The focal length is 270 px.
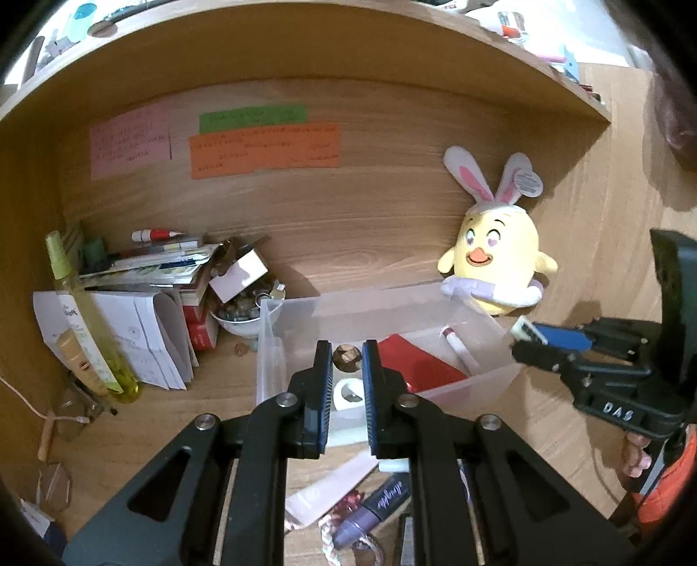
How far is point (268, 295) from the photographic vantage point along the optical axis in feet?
1.11

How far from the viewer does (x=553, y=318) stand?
1.177 ft

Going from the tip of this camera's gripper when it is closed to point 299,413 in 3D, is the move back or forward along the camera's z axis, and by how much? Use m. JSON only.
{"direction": "back", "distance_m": 0.057}

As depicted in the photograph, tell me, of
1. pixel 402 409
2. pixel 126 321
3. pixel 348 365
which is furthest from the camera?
pixel 126 321

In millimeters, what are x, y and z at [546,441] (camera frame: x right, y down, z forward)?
(223, 179, 197)

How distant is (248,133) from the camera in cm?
29.6

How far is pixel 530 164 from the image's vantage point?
0.35 metres

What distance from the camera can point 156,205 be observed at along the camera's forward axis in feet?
0.98

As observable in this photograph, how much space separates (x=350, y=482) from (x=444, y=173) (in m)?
0.44

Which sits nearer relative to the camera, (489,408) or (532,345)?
(532,345)

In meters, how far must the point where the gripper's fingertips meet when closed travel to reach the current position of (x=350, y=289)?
0.33

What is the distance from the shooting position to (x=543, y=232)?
0.36 m

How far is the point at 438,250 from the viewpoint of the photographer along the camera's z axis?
1.543ft

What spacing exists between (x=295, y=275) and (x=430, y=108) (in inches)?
13.50

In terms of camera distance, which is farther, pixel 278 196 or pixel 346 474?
pixel 278 196

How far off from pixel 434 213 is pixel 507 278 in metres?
0.17

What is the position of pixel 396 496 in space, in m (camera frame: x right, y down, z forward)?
(0.038, 0.169, 0.158)

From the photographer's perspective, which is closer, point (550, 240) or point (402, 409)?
point (402, 409)

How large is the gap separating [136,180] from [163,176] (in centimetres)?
4.7

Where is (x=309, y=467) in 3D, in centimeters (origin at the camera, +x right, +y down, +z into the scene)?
(-3.6, 17.1, 20.2)

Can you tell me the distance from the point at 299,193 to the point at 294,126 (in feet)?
0.31

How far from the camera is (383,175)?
0.38 meters

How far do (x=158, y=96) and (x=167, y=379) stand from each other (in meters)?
0.37

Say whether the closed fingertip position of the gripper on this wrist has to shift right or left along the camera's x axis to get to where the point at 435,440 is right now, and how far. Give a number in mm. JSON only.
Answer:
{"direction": "right", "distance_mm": 23}

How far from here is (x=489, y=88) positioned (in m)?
0.25

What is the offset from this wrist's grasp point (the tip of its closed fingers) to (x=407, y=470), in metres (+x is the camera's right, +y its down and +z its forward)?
(0.050, 0.125, 0.051)

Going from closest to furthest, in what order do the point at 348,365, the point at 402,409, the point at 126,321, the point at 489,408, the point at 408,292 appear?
the point at 402,409
the point at 348,365
the point at 126,321
the point at 489,408
the point at 408,292
